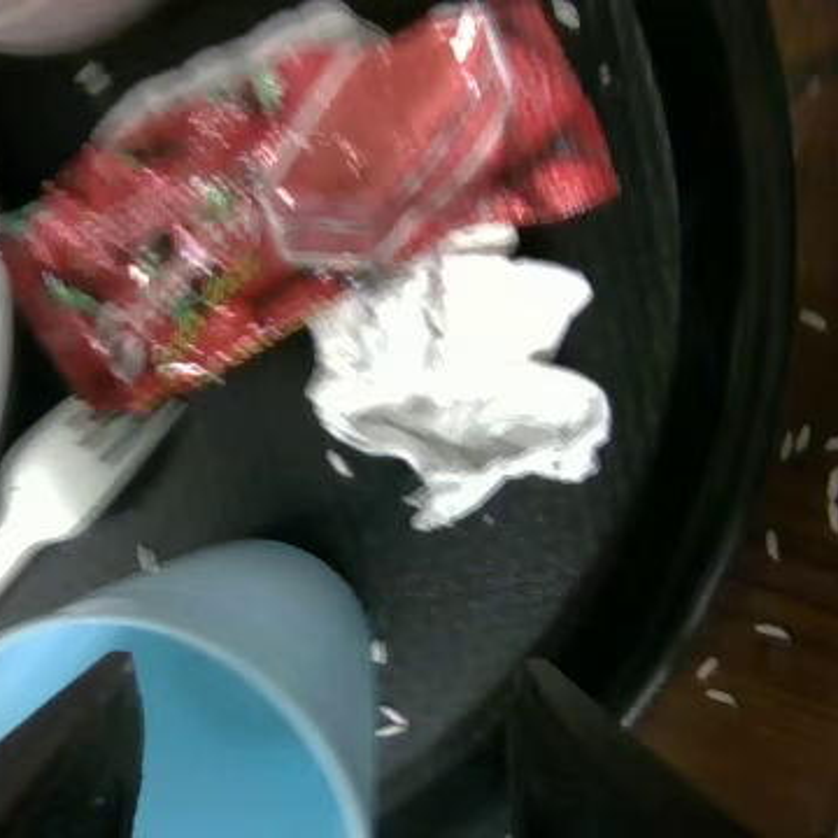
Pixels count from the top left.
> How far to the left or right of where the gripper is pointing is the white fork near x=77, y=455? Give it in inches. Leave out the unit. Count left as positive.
2.4
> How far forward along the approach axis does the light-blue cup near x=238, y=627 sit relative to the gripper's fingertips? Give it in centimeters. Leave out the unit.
2.3
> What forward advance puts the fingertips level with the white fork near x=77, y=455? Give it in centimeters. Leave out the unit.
10.0
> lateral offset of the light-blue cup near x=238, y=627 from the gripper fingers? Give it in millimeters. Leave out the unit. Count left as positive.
12
